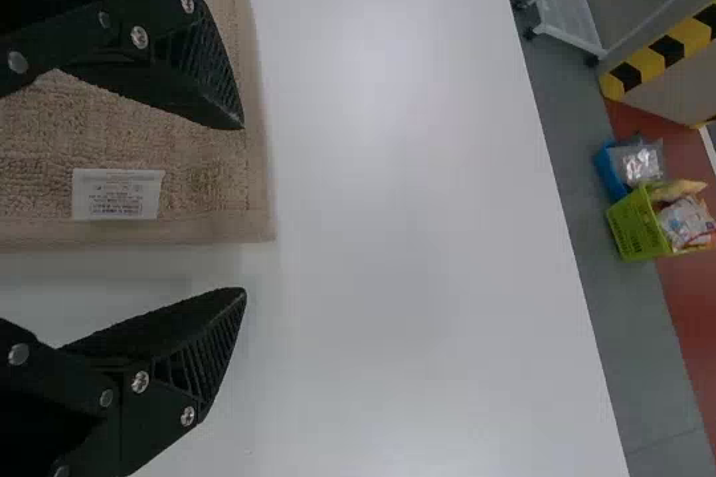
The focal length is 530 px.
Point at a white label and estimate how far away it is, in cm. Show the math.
Location: (117, 194)
Edge pixels: (118, 169), (118, 219)
Size in the image = 219 - 169 = 50 px
True size ≈ 1.9 cm
Distance from the camera = focal length · true size / size in the image = 530 · 1.9 / 50 = 20.1 cm
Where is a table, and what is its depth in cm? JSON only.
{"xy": [413, 225], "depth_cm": 27.4}
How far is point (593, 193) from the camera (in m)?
1.89
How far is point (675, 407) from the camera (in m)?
1.71
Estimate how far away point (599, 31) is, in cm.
225.9
